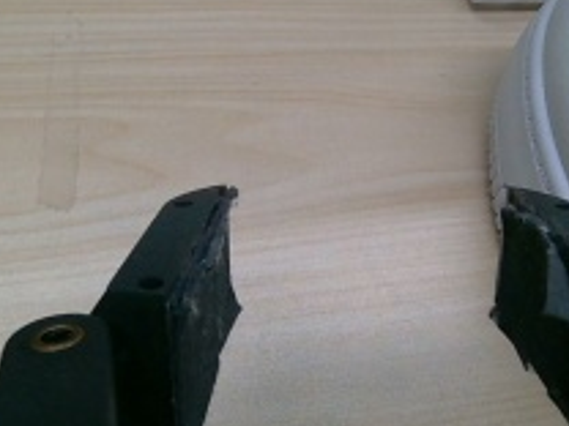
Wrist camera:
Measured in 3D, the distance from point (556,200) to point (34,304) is 0.11 metres.
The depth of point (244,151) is 0.18 metres.
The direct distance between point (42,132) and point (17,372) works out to 0.13 metres.
